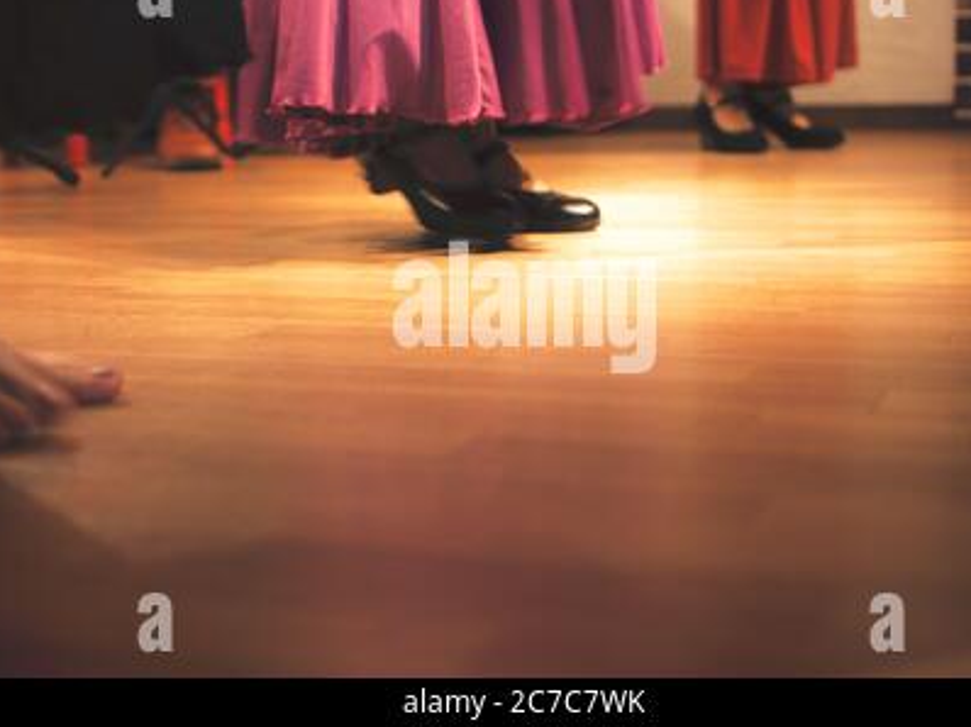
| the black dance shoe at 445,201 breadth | 0.06 m |
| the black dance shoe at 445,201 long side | 0.23 m |
